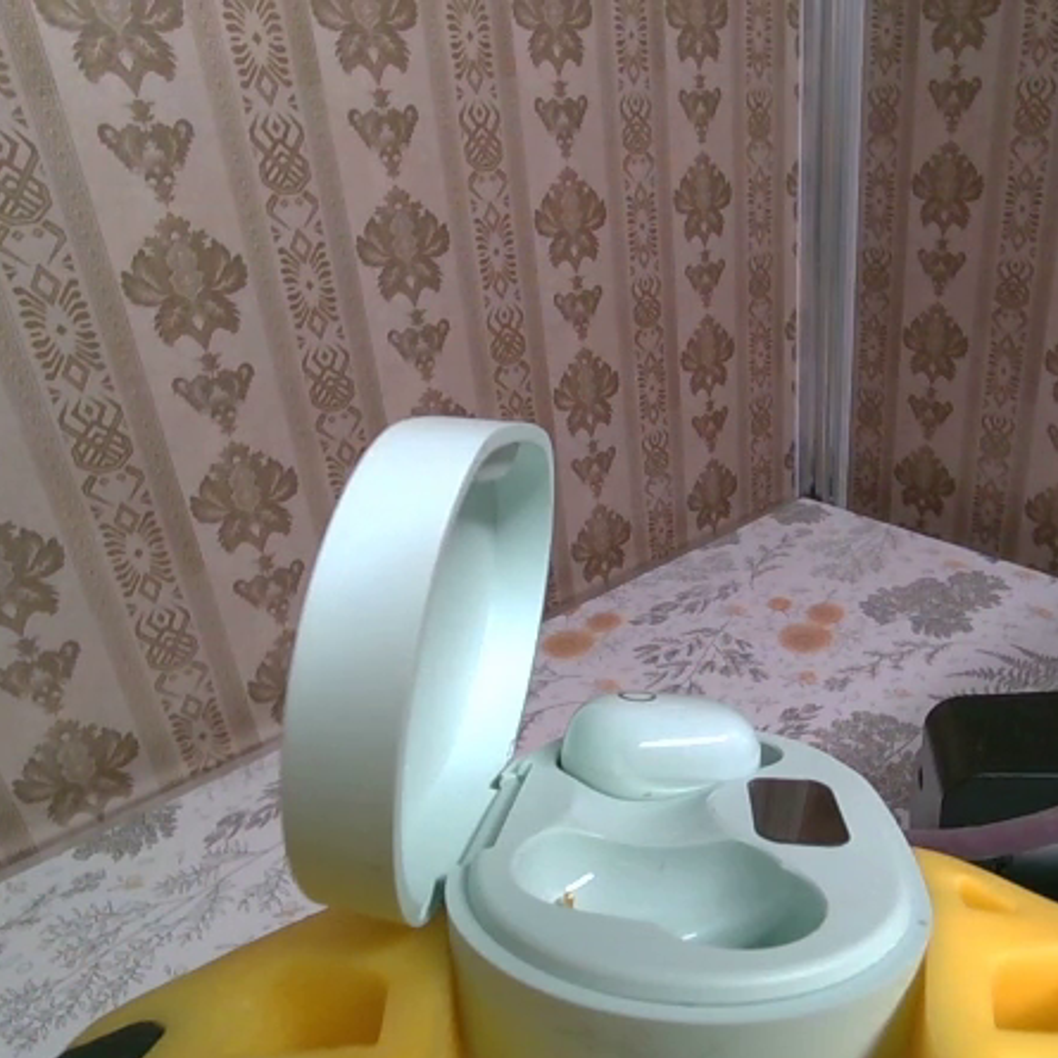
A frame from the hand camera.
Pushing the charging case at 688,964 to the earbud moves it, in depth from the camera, farther
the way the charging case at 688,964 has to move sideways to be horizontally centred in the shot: left.
